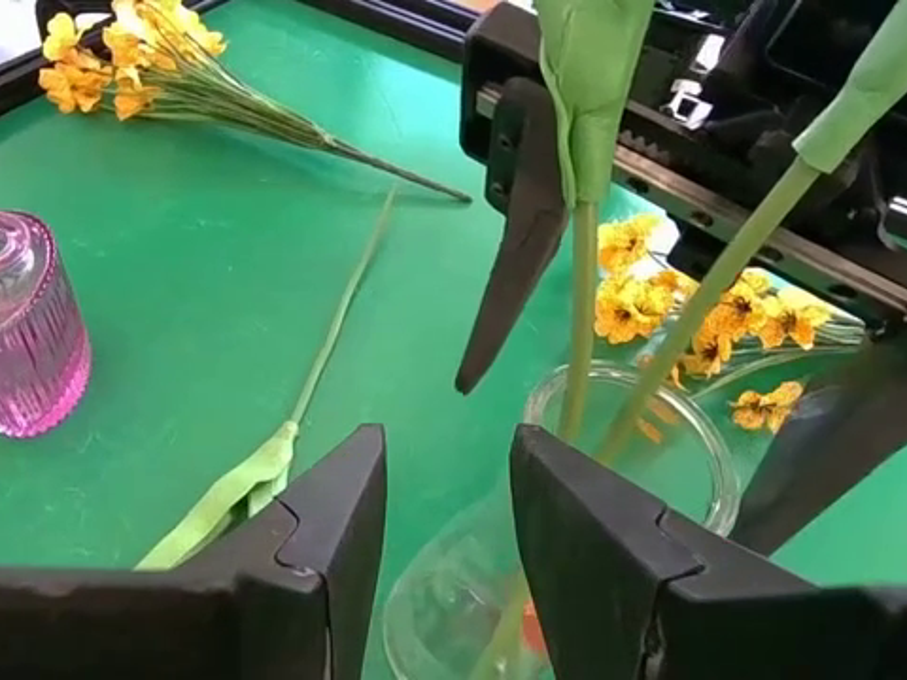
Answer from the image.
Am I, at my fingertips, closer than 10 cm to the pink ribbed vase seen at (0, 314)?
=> No.
